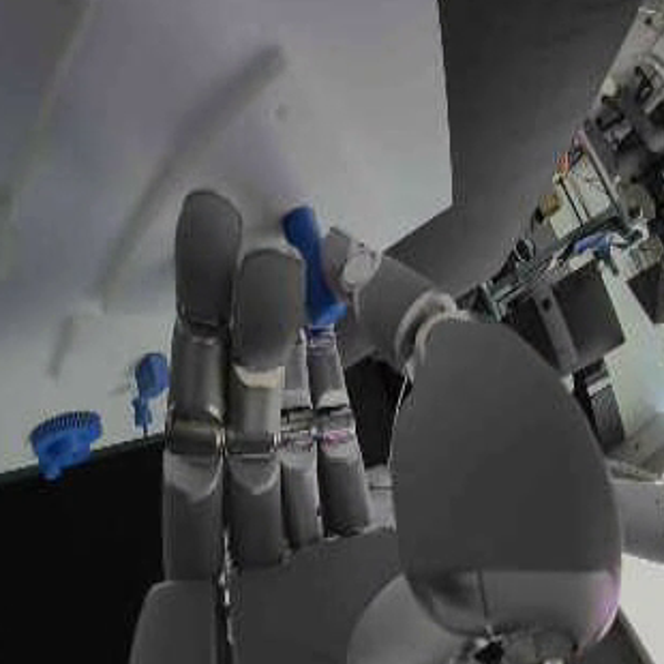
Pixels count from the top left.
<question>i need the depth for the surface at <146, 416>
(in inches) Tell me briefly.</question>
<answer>The surface at <146, 416> sits 7.4 inches from the camera.</answer>
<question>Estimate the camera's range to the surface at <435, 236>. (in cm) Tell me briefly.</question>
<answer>The z-distance from the camera to the surface at <435, 236> is 24.8 centimeters.</answer>
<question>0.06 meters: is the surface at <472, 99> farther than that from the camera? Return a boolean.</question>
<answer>True</answer>
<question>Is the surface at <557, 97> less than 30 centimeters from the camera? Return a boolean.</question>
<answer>True</answer>
